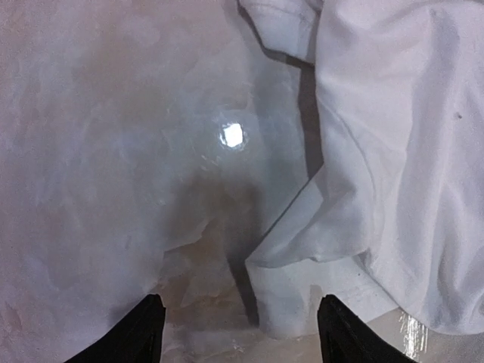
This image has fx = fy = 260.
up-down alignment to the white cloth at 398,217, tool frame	2.2 centimetres up
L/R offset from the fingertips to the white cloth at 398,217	7.9 centimetres to the right
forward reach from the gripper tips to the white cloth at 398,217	3.1 centimetres
